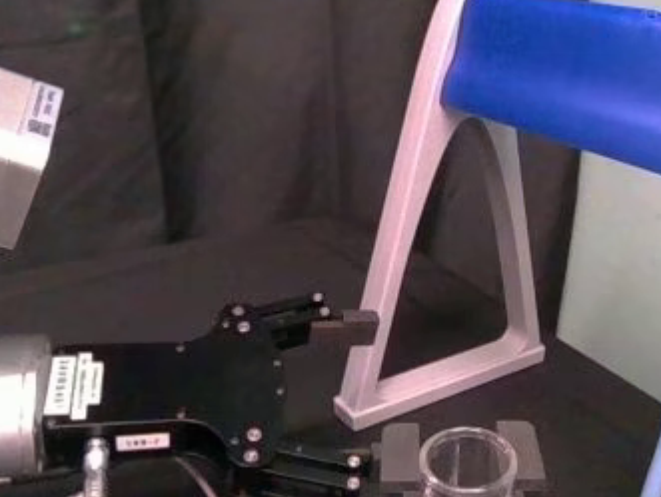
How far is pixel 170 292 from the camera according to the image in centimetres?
70.2

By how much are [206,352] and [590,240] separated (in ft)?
2.390

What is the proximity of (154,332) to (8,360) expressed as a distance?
320 millimetres

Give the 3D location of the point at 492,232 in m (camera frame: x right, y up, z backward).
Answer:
(0.195, 0.019, -0.937)

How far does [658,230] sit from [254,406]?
2.208 feet

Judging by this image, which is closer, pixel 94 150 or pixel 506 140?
pixel 506 140

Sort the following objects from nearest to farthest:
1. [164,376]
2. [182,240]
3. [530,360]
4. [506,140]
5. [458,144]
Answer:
[164,376], [506,140], [530,360], [182,240], [458,144]

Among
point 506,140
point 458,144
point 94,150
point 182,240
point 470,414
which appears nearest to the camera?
point 506,140

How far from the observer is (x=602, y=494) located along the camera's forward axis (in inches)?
17.88

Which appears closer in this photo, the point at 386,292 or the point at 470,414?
the point at 386,292

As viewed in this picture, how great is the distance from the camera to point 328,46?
78.9 centimetres

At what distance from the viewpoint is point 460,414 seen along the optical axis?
0.526 metres

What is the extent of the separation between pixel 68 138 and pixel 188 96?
11.7 centimetres

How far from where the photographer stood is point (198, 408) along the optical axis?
1.104ft

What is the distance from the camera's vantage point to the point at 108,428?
32.6 centimetres

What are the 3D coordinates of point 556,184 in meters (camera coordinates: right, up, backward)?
(0.281, 0.079, -0.957)

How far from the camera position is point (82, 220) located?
0.748m

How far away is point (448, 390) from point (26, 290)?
388mm

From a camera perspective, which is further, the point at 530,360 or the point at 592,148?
the point at 530,360

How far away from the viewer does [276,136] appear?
80.8 centimetres

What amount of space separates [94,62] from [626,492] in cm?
53.9

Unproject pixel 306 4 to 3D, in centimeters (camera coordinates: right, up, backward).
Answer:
(-2.3, 23.9, -76.2)

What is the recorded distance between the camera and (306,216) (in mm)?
860
